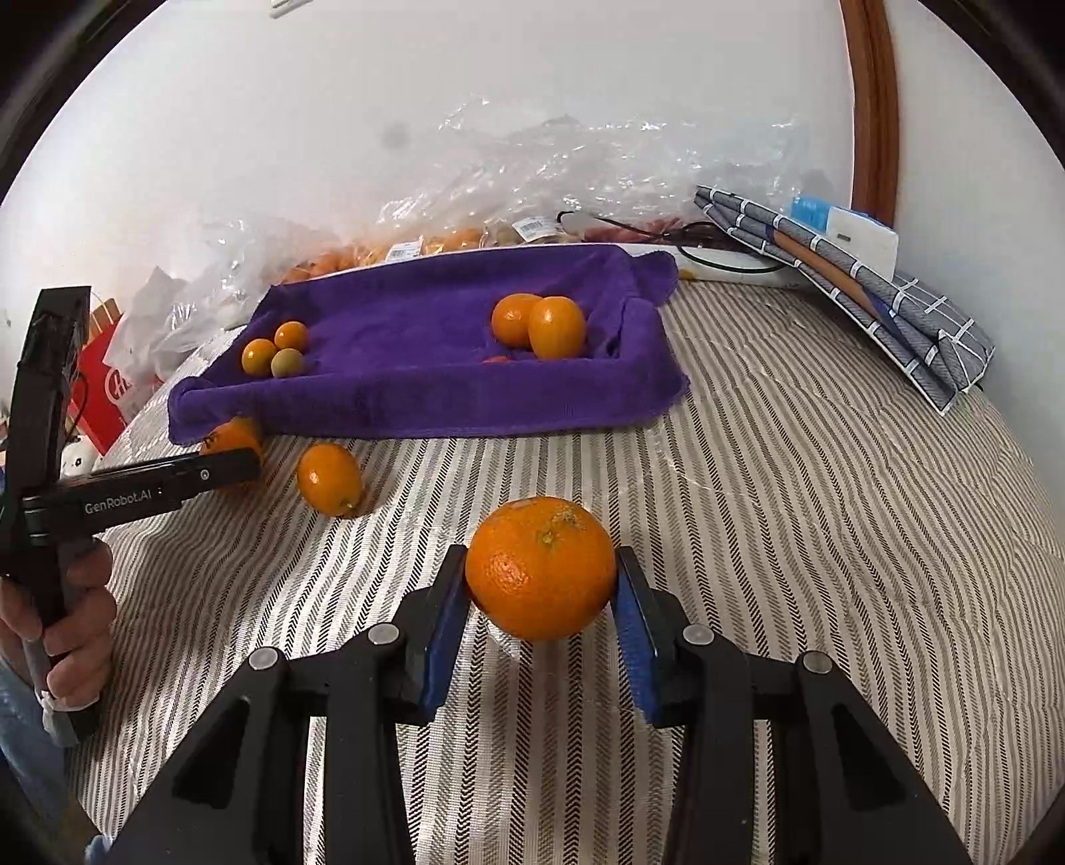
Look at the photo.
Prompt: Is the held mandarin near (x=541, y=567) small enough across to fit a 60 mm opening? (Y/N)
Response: Y

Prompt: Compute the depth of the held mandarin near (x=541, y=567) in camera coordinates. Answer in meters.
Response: Close to 0.095 m.

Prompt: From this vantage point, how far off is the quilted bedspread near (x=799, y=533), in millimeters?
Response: Estimated at 148 mm.

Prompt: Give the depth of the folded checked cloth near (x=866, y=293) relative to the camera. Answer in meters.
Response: I'd estimate 0.217 m.

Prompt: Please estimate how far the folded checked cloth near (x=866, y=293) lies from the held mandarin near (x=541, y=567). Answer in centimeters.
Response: 30.8 cm

